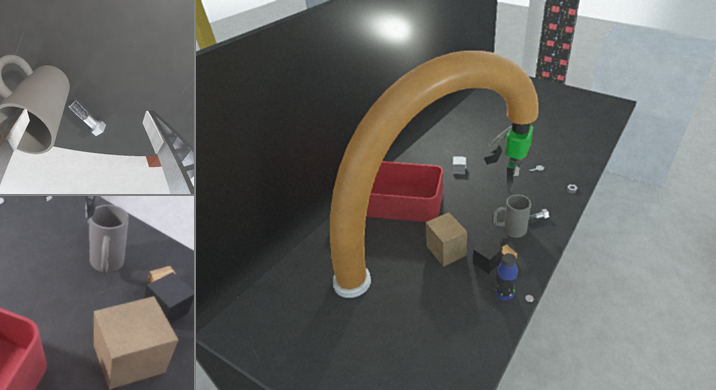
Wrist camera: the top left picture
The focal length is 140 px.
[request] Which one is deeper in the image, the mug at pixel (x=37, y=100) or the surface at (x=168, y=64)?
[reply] the surface at (x=168, y=64)
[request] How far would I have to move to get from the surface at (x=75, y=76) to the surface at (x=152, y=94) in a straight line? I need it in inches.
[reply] 5.0 in
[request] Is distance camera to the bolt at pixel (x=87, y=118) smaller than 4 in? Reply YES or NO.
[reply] NO
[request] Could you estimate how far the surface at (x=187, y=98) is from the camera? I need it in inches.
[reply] 8.6 in
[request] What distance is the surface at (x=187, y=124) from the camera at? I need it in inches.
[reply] 10.0 in
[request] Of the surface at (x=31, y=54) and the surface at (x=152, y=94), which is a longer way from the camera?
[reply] the surface at (x=152, y=94)
